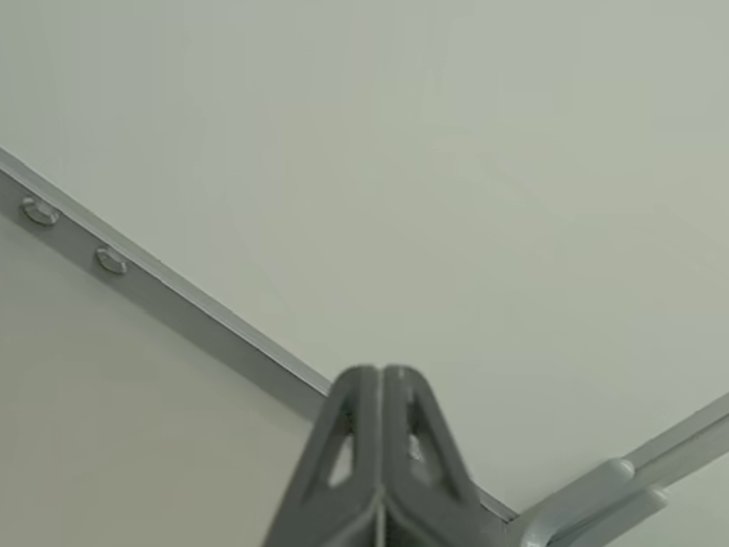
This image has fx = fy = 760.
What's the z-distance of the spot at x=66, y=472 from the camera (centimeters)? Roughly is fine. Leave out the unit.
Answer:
60
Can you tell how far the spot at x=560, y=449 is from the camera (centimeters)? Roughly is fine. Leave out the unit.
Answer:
84
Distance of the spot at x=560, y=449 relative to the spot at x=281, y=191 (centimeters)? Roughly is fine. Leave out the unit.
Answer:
43
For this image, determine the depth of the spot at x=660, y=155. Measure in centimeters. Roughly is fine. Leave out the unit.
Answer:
65
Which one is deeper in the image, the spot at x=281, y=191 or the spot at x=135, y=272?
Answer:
spot at x=135, y=272
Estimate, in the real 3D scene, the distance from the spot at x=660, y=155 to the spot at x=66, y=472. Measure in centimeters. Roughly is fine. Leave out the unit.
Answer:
56
